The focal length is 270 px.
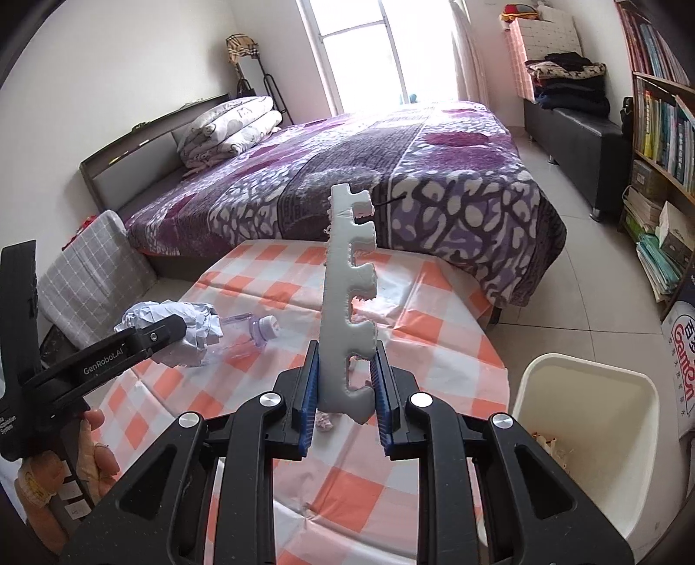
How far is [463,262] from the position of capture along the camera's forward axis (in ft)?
1.459

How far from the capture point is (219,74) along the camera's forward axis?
5.698ft

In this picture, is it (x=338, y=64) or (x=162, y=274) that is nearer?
(x=162, y=274)

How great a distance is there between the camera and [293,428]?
0.068 meters

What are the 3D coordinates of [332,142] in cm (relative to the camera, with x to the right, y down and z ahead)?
(-5.3, -51.1, 87.2)

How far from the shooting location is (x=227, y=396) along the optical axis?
0.316 meters

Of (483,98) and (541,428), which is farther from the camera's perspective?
(483,98)

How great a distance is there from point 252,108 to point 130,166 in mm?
962

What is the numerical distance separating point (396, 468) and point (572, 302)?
26.79 inches

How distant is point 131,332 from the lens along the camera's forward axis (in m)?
0.109

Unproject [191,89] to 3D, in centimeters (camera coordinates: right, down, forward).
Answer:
(-135.5, -168.6, 155.6)

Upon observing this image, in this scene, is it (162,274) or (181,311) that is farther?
(162,274)

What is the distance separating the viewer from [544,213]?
0.382 m

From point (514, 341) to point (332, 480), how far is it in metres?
0.526

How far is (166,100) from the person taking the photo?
139.1cm

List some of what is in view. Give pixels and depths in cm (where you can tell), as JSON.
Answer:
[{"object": "notched white foam strip", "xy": [335, 306], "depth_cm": 11.5}, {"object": "white bin", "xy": [582, 404]}]

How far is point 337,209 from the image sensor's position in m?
0.148

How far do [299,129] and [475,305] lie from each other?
5.612 feet
